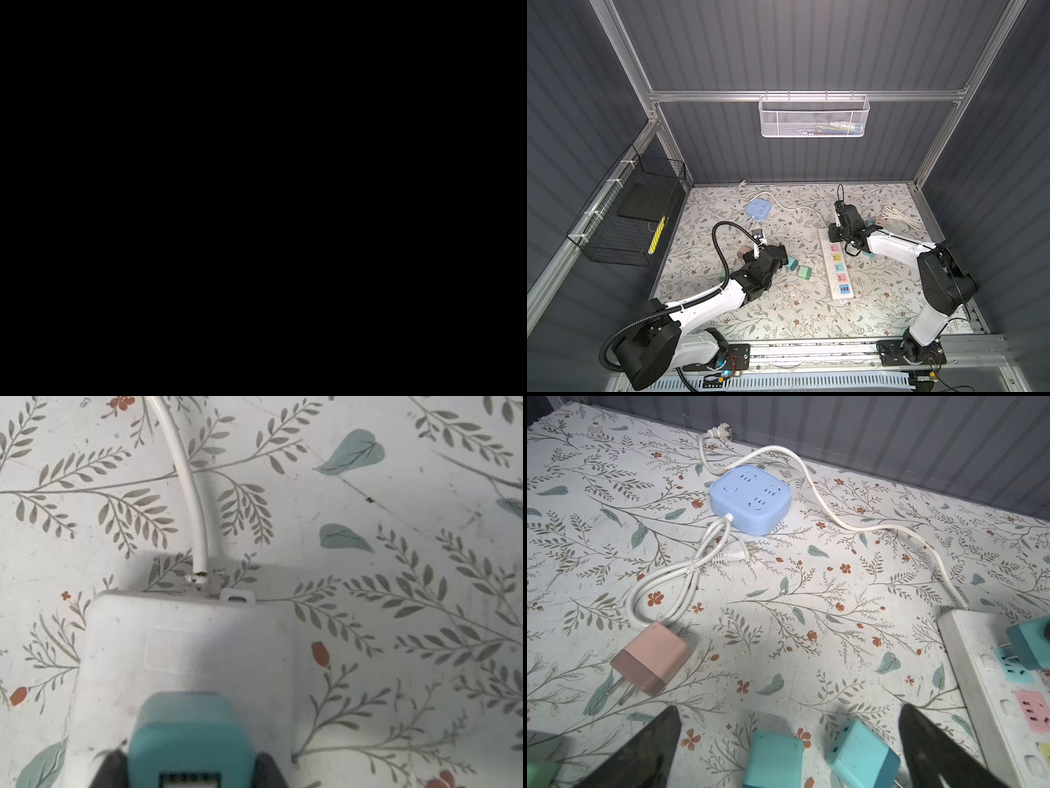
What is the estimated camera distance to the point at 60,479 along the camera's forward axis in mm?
188

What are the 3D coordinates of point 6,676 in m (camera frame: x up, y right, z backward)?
(-0.036, -0.114, -0.173)

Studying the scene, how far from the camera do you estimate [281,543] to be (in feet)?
0.621

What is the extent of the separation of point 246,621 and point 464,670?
93 mm

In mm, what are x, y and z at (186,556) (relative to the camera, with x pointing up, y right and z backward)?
(16, -35, -186)

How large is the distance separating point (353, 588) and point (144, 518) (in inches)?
3.87

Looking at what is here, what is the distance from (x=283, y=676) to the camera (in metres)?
0.151

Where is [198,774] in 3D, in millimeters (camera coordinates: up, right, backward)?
(-33, -13, -85)

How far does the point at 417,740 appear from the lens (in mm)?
181

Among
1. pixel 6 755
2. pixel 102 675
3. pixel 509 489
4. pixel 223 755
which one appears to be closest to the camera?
pixel 223 755

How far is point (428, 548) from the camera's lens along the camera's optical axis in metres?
0.192

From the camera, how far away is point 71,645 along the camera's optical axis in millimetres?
177

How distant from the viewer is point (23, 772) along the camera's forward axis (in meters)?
0.169

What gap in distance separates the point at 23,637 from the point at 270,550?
11.8cm

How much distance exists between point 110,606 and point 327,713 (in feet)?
0.314

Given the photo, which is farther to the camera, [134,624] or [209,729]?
[134,624]

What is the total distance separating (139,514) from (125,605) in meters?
0.054

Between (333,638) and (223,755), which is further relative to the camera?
(333,638)

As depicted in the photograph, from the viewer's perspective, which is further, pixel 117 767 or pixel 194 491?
pixel 194 491

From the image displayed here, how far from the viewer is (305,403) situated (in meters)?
0.200

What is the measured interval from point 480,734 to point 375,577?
0.066 m

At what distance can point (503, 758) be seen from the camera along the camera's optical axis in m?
0.182

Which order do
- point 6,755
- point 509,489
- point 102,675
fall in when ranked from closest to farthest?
1. point 102,675
2. point 6,755
3. point 509,489
